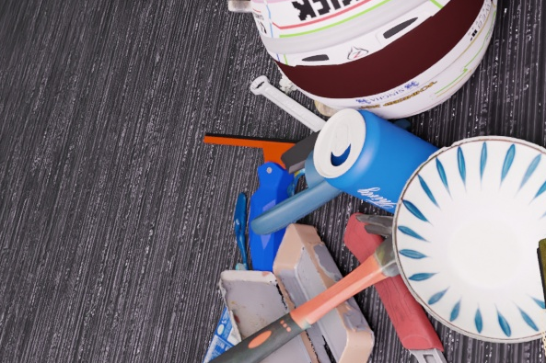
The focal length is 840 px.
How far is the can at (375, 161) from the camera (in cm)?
82.4
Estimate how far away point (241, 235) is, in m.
1.103
